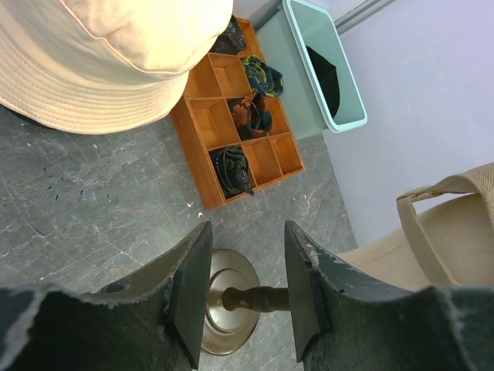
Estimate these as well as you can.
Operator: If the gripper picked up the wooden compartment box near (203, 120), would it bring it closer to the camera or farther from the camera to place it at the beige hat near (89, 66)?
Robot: closer
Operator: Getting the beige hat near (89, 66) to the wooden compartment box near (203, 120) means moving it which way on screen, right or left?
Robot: right
